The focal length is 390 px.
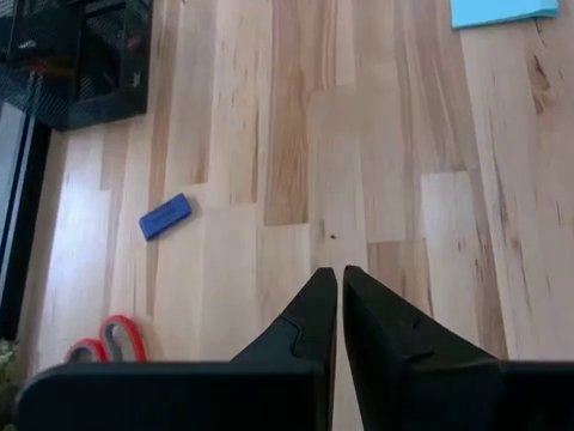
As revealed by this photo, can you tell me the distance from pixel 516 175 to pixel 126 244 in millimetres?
324

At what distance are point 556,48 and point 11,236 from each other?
0.490 m

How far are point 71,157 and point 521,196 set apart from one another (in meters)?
0.407

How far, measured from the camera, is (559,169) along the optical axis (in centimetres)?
26.1

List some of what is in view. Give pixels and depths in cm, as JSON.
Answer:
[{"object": "red-handled scissors", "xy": [103, 340], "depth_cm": 32.3}]

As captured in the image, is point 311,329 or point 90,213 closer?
point 311,329

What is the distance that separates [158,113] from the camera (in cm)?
38.1

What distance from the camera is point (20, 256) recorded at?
1.213 ft

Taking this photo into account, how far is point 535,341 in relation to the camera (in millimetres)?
241

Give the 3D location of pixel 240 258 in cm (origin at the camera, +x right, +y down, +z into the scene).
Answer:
(-3.7, 3.4, 31.7)

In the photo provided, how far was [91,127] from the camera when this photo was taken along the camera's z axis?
40.1cm

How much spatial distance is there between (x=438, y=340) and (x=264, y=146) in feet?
0.945

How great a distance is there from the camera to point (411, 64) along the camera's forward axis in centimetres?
31.5

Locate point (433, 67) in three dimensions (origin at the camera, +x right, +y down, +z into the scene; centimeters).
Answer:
(11.9, -12.0, 30.9)

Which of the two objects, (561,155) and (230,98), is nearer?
(561,155)

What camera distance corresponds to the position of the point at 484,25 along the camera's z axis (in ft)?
1.000

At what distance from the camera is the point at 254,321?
300mm

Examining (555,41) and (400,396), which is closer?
(400,396)
